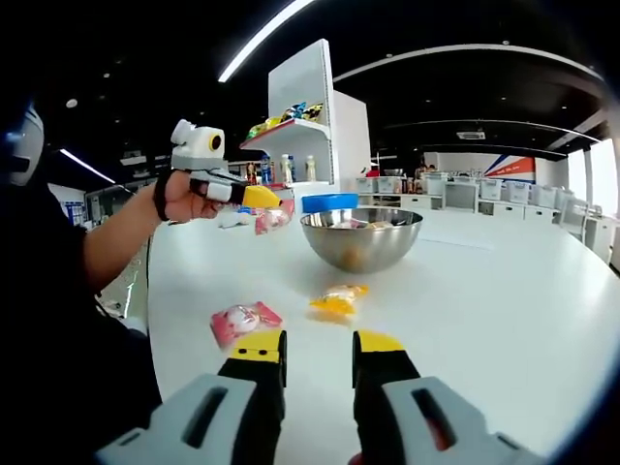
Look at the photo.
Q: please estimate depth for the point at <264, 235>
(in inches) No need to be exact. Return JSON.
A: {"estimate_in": 25}
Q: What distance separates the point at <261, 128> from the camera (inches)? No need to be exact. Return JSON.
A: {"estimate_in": 52}
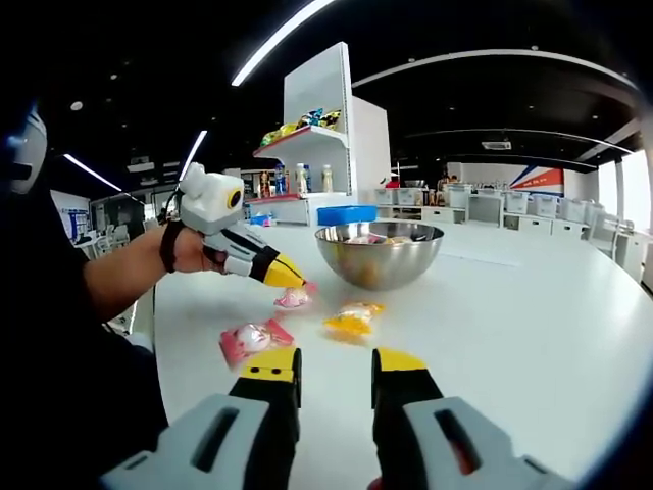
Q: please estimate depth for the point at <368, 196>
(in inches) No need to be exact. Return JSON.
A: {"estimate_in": 123}
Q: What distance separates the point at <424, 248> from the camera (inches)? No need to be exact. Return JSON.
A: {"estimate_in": 10}
